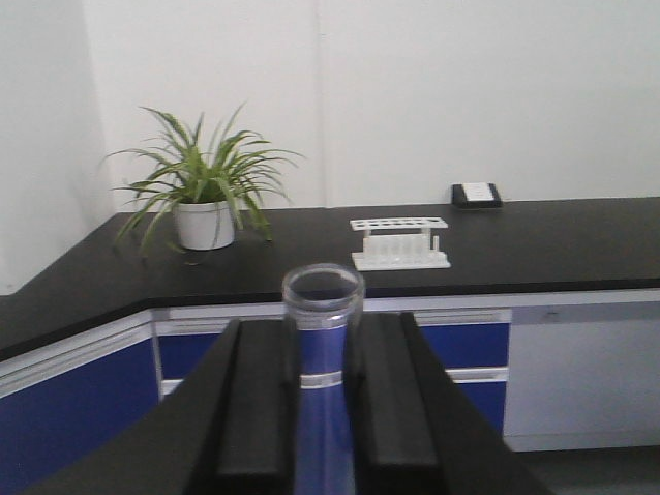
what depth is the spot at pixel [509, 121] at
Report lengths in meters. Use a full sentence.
The camera sees the spot at pixel [509, 121] at a depth of 1.731 m.
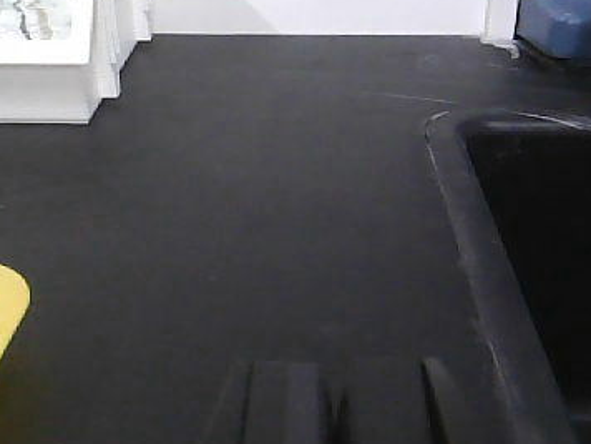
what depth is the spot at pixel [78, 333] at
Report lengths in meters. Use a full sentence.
The camera sees the spot at pixel [78, 333] at a depth of 0.392 m.
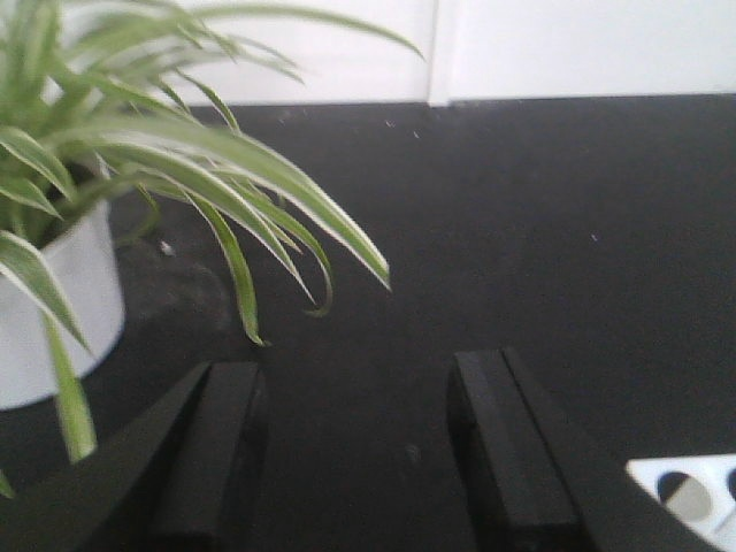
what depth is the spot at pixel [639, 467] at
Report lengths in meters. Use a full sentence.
The camera sees the spot at pixel [639, 467] at a depth of 0.270 m.
